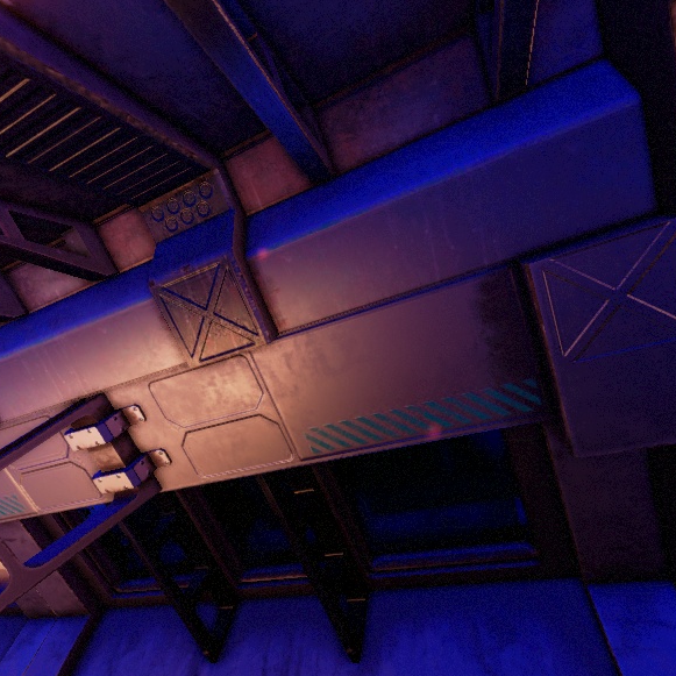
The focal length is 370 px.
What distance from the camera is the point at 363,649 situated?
2.53 m

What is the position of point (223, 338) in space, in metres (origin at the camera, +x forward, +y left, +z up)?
(1.50, 0.46, 0.00)

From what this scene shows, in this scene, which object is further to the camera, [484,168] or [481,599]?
[481,599]

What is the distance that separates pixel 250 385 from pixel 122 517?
0.92m

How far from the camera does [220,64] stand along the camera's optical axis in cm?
88

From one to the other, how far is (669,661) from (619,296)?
2.03 metres

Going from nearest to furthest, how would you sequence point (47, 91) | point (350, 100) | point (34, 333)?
1. point (47, 91)
2. point (350, 100)
3. point (34, 333)

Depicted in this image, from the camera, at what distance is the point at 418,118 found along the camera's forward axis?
1312 millimetres

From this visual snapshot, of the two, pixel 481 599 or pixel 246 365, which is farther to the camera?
pixel 481 599

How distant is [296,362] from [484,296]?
80 centimetres

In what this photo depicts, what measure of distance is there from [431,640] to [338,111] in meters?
3.02

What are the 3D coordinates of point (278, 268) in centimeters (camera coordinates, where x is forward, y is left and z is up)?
(145, 23, 27)

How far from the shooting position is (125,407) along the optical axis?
6.20 feet

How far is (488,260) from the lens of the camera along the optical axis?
1281 mm

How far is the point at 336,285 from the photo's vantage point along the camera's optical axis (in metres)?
1.42

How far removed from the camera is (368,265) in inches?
54.0

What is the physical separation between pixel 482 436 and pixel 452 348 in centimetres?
117

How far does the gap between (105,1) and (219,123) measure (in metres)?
0.50

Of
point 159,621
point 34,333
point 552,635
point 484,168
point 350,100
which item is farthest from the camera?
point 159,621

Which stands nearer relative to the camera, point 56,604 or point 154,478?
point 154,478

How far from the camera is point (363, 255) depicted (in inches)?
53.6

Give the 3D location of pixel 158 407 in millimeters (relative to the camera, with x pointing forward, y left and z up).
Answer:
(1854, 891, -344)

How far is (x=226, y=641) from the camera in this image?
294 centimetres
